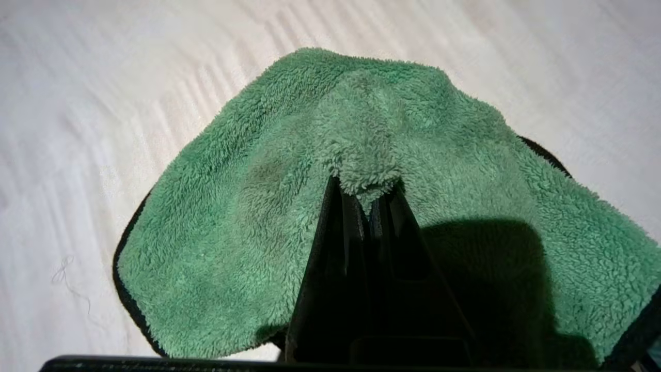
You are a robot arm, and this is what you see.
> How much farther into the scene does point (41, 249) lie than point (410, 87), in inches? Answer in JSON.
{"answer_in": 1.8}
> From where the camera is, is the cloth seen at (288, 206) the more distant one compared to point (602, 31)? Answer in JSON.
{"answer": false}
